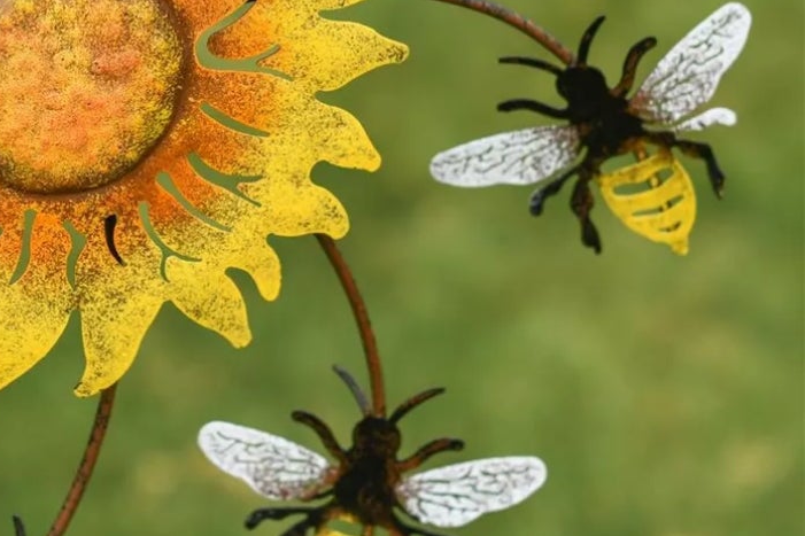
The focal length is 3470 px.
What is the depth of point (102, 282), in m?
1.13
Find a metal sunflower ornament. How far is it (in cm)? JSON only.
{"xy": [63, 78], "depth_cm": 110.1}
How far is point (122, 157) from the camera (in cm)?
112.0
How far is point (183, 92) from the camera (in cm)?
112.6
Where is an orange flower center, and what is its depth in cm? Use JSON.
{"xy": [68, 75], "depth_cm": 110.1}
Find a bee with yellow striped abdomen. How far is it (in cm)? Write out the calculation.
Location: (363, 500)
Opposite edges: (199, 447), (534, 490)
Size in the image = sqrt((534 - 199)**2 + (490 - 447)**2) = 338 px
Actual size ~ 11.8 cm
Distance = focal length * actual size / size in the image = 3470 * 11.8 / 338 = 121.1 cm
